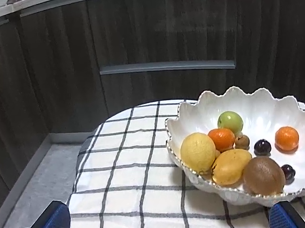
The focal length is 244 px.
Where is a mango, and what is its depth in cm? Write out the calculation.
Position in the image: (231, 167)
Edges: (215, 159), (243, 172)
Size in the image = sqrt((243 - 215)**2 + (172 - 159)**2) = 31 px
Real size ~ 4.6 cm
Depth = focal length * real size / size in the image = 244 * 4.6 / 31 = 36.2 cm
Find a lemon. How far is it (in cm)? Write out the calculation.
Position in the image: (197, 152)
Edges: (181, 144), (214, 160)
Size in the image = sqrt((214 - 181)**2 + (160 - 144)**2) = 37 px
Real size ~ 5.5 cm
Depth = focal length * real size / size in the image = 244 * 5.5 / 37 = 36.3 cm
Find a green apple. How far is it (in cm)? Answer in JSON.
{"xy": [230, 121], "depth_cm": 43.0}
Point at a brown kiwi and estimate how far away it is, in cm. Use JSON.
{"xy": [263, 176], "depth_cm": 31.0}
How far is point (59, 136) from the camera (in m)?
1.260
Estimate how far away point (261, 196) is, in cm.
27.1
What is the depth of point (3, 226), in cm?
82.4
